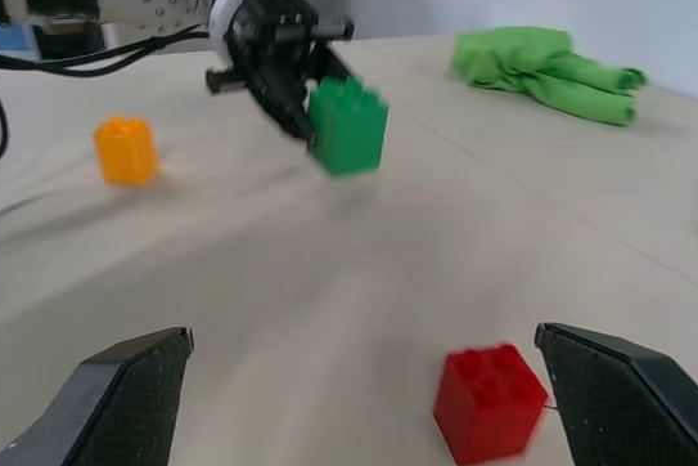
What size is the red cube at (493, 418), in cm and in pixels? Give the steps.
Physical size ≈ 4.6 cm
Endpoints: (477, 350), (503, 457)
Size in pixels = √((503 − 477)² + (457 − 350)²) = 110 px
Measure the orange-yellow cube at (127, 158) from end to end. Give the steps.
Physical size ≈ 5.1 cm
Endpoints: (116, 116), (135, 184)
Size in pixels = √((135 − 116)² + (184 − 116)²) = 71 px
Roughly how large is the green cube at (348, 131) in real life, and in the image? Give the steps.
Physical size ≈ 5.7 cm
Endpoints: (348, 80), (348, 173)
Size in pixels = 173 − 80 = 93 px
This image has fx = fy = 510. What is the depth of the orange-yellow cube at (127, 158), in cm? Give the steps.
Distance = focal length × physical size ÷ size in pixels = 510 × 5.1 ÷ 71 = 36.6 cm
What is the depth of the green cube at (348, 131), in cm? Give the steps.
Distance = focal length × physical size ÷ size in pixels = 510 × 5.7 ÷ 93 = 31.3 cm
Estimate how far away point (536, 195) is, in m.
0.41
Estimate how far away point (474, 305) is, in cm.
29.5
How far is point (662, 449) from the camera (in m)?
0.07
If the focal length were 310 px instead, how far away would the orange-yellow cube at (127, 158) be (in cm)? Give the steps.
Distance = focal length × physical size ÷ size in pixels = 310 × 5.1 ÷ 71 = 22.3 cm
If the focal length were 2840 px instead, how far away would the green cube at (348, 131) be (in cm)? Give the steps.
Distance = focal length × physical size ÷ size in pixels = 2840 × 5.7 ÷ 93 = 174.1 cm
